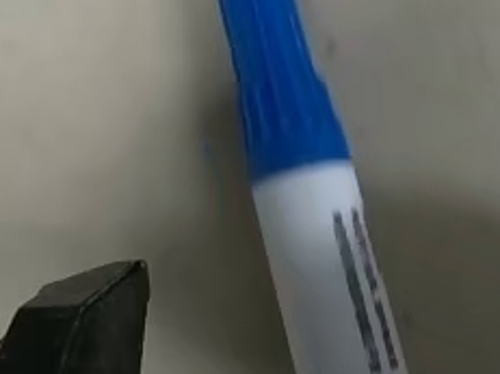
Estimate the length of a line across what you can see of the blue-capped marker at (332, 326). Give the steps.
Physical size ≈ 1.4 cm
Opposite edges: (287, 338), (390, 312)
Apparent size = sqrt((390 - 287)^2 + (338 - 312)^2) = 106 px
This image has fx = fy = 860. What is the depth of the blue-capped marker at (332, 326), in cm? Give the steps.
Depth = focal length * physical size / apparent size = 860 * 1.4 / 106 = 11.4 cm
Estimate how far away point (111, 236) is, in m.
0.129
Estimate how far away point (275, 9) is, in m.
0.121
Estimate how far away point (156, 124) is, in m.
0.130
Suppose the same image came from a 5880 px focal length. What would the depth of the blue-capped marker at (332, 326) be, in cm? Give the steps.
Depth = focal length * physical size / apparent size = 5880 * 1.4 / 106 = 77.7 cm
